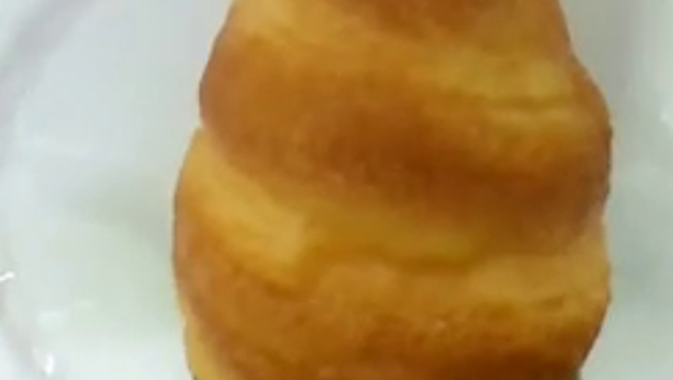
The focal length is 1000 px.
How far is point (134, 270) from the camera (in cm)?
15.5
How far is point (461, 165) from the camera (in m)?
0.10
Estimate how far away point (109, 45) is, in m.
0.13
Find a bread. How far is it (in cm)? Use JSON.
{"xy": [400, 165], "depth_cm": 9.7}
